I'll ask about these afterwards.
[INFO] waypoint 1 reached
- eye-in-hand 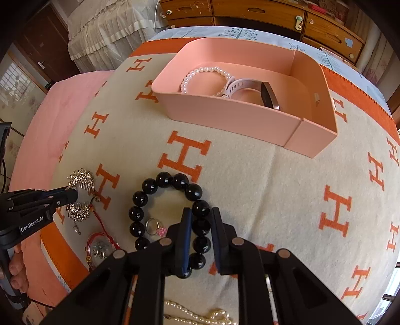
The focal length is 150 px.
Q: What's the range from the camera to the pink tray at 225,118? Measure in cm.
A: about 13.0 cm
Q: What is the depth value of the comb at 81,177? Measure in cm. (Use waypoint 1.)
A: about 17.1 cm
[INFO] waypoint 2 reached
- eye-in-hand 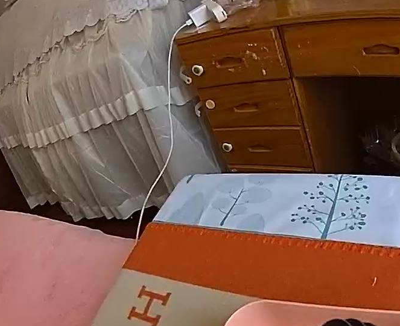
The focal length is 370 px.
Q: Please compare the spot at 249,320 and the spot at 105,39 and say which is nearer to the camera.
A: the spot at 249,320
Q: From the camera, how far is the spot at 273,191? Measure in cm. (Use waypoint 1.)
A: about 12.6 cm
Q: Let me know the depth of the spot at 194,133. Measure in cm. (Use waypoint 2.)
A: about 131.9 cm
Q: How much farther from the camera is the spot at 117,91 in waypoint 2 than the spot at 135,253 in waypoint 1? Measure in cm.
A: 114.4 cm
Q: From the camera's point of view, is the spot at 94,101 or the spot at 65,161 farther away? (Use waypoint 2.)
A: the spot at 65,161
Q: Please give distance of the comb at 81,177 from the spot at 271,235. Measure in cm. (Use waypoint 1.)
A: about 24.4 cm
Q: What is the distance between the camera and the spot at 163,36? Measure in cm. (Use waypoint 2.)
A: about 119.0 cm
